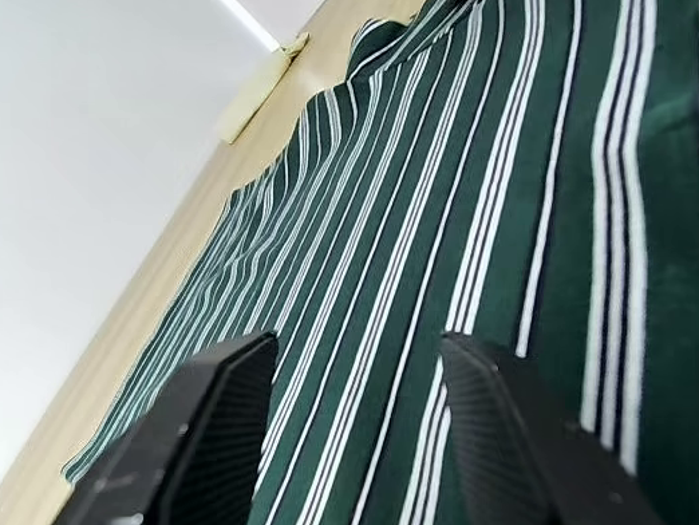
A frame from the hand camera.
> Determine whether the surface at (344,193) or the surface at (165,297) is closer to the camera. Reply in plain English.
Pretty sure it's the surface at (344,193).
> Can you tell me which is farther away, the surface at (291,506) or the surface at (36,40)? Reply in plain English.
It would be the surface at (36,40).
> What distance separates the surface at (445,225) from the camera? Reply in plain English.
The camera is 16.6 cm from the surface at (445,225).
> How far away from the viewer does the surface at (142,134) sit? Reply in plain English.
Roughly 72.3 cm.
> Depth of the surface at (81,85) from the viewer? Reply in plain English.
I'd say 67.0 cm.
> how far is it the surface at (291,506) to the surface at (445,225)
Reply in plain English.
approx 12.3 cm
